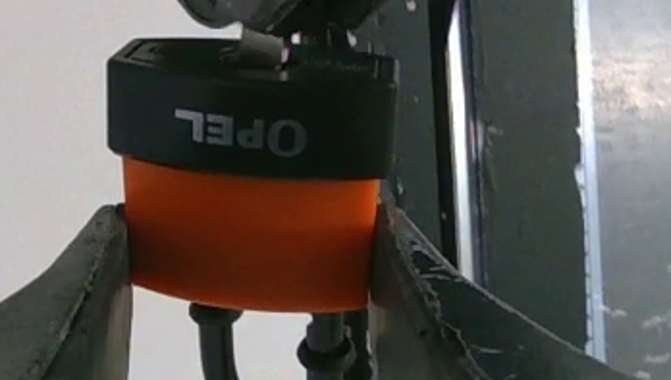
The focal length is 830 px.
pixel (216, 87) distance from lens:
121 millimetres
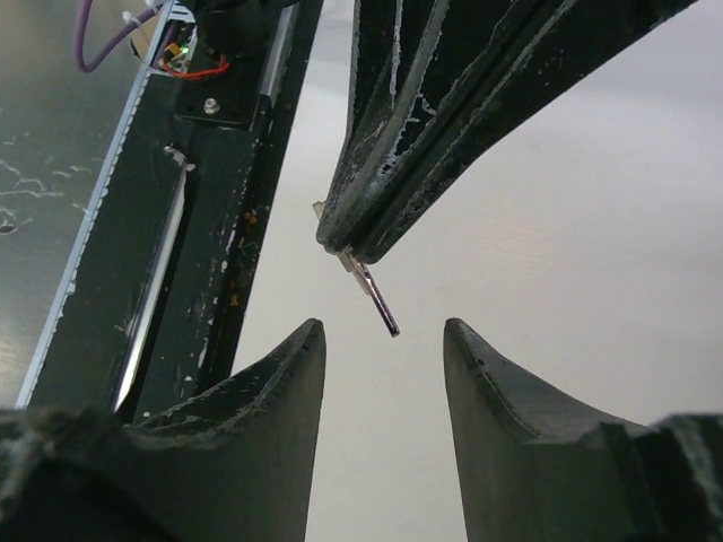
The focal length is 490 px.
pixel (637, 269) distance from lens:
419 millimetres
